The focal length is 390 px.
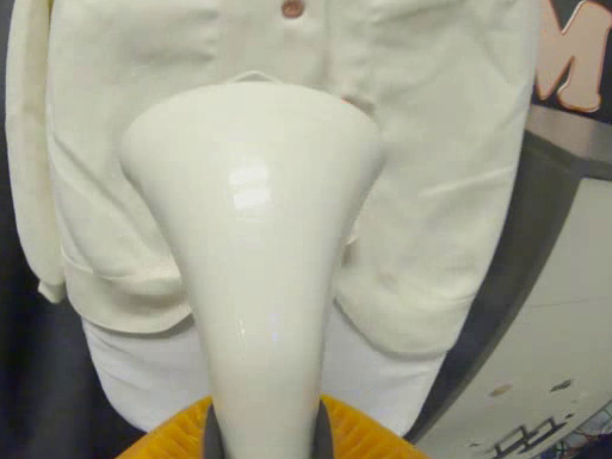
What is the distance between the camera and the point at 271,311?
11.2cm

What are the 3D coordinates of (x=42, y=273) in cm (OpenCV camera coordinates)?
(-24.3, 4.5, 30.1)

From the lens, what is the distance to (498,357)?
0.357 m

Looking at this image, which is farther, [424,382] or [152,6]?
[424,382]

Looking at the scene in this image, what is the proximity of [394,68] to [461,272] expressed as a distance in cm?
18.1

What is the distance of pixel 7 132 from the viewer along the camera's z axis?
0.241m

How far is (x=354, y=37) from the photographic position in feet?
0.731

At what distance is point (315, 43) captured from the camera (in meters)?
0.221

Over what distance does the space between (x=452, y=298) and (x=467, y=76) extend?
196 mm

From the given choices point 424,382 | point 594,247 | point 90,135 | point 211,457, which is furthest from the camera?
point 424,382

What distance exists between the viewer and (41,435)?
405mm

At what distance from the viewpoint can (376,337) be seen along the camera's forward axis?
0.319 metres

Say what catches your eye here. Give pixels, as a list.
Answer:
- glossy cream-white plastic garment steamer (254, 192)

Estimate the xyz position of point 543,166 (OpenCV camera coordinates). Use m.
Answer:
(0.188, -0.058, 0.264)

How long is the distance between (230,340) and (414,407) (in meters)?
0.369

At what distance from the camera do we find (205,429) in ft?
0.350

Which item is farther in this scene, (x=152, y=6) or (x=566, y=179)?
(x=566, y=179)

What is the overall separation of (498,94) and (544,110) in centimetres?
32.7
